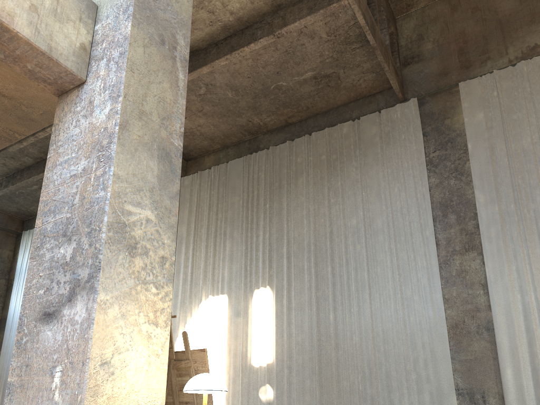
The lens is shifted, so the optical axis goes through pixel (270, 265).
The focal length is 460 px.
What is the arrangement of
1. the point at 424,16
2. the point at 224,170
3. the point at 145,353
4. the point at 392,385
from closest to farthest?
1. the point at 145,353
2. the point at 392,385
3. the point at 424,16
4. the point at 224,170

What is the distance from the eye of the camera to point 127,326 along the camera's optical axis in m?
2.74

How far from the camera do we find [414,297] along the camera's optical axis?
10164 mm

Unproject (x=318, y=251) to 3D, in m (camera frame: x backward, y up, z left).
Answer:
(-11.80, 0.35, -1.24)

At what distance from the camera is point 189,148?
48.8ft

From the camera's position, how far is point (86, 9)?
3416 mm

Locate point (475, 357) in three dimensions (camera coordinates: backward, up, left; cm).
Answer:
(-935, -187, -414)

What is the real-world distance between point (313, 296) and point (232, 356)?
8.98 feet

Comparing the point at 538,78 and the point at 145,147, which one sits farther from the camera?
the point at 538,78

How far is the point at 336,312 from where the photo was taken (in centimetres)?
1106

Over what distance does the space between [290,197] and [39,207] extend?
9.92 metres

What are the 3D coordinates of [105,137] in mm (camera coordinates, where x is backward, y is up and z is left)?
(-2973, 816, 1054)

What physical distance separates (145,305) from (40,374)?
2.29 feet

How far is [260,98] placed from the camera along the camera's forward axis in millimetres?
12579

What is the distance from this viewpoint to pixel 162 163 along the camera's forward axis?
326cm

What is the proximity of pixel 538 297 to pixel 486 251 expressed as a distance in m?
1.34

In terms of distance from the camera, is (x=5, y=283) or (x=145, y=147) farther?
(x=5, y=283)

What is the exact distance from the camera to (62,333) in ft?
8.67

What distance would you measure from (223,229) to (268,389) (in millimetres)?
4876

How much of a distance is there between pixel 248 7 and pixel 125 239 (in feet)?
28.8

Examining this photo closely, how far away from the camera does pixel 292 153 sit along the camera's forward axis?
13100 mm

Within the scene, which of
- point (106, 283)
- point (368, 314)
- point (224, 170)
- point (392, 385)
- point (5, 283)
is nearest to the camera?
point (106, 283)
